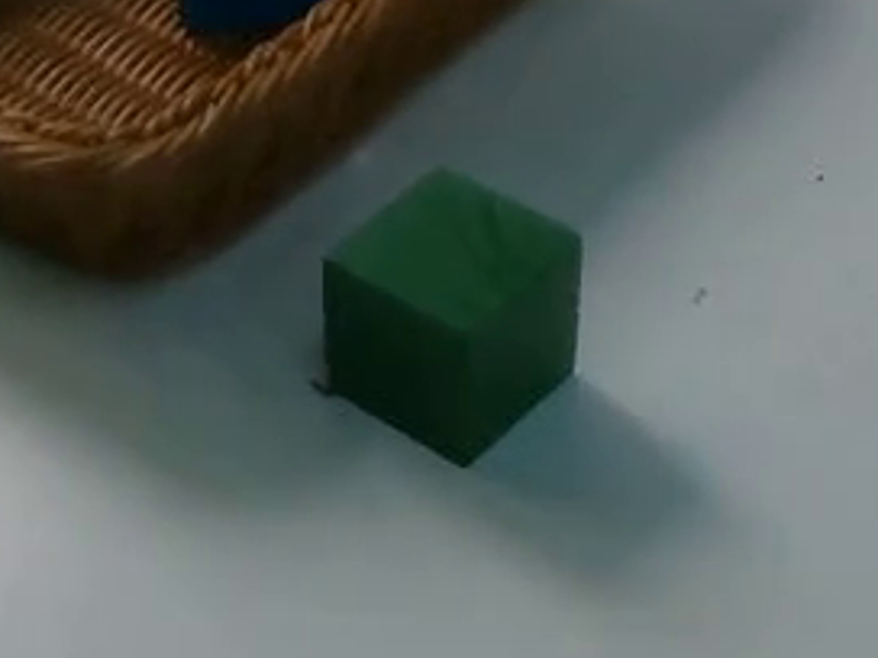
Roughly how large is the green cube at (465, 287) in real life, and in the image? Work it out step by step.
Actual size ~ 6.7 cm
Opposite edges: (388, 419), (515, 203)
Size in the image = sqrt((515 - 388)**2 + (419 - 203)**2) = 251 px
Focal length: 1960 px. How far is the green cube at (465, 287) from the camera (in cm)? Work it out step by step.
Distance = focal length * actual size / size in the image = 1960 * 6.7 / 251 = 52.3 cm
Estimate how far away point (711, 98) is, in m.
0.633
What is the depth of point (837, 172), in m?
0.604
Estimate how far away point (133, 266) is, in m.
0.589
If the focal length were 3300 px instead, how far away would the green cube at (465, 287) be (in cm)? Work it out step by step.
Distance = focal length * actual size / size in the image = 3300 * 6.7 / 251 = 88.1 cm
